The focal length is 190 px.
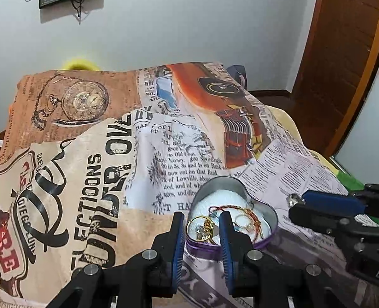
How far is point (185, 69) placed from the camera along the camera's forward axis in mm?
664

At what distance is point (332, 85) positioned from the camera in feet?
4.52

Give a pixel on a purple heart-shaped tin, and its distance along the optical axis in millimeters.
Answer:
(269, 218), 192 millimeters

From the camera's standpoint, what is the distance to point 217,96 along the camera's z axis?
1.873 ft

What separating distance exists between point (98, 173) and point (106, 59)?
115.1 centimetres

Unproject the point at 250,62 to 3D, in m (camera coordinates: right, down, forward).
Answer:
(0.544, -0.855, 1.577)

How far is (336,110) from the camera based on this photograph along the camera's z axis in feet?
4.60

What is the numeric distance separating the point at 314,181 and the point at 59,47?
1.40 meters

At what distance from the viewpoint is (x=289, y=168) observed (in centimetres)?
28.4

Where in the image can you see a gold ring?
(190, 225)

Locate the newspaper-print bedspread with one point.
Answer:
(92, 186)

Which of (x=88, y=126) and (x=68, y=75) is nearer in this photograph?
(x=88, y=126)

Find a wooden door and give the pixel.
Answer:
(351, 45)

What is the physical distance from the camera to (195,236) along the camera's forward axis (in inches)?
7.05

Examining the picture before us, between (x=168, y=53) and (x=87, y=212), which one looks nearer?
(x=87, y=212)

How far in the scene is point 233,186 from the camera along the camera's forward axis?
0.23 m

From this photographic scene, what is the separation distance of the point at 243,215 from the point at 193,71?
58.2cm

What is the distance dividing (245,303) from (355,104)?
3.933 feet

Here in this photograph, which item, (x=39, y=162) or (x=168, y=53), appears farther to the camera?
(x=168, y=53)

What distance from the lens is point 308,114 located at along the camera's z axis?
1.75m

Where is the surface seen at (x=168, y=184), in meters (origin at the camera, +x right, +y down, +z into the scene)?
(-0.028, 0.040, 0.254)
